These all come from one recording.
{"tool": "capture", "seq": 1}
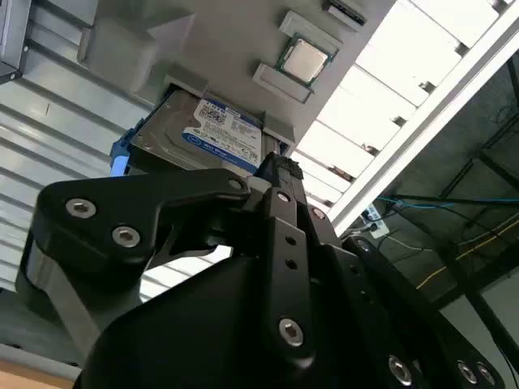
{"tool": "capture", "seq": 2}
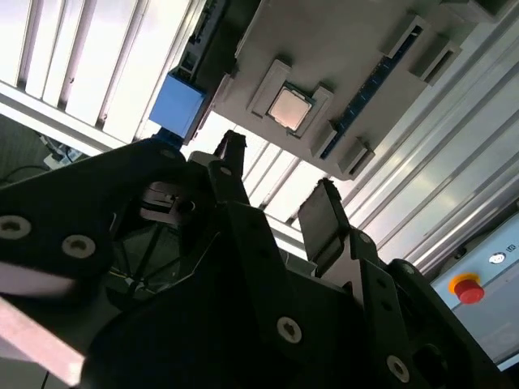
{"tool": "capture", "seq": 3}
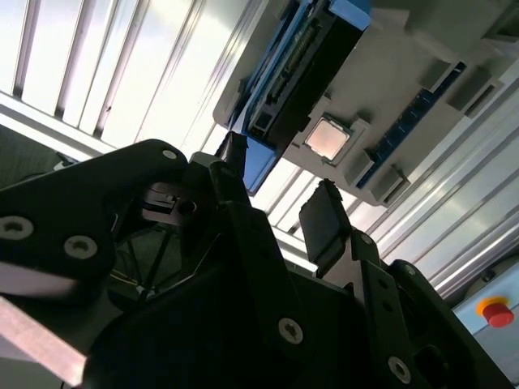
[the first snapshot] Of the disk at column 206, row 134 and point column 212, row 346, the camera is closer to point column 212, row 346.
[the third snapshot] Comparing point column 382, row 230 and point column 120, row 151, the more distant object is point column 382, row 230.
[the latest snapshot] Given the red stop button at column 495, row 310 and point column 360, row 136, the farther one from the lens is the red stop button at column 495, row 310.
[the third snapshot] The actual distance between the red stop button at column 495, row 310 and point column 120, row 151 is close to 0.458 m.
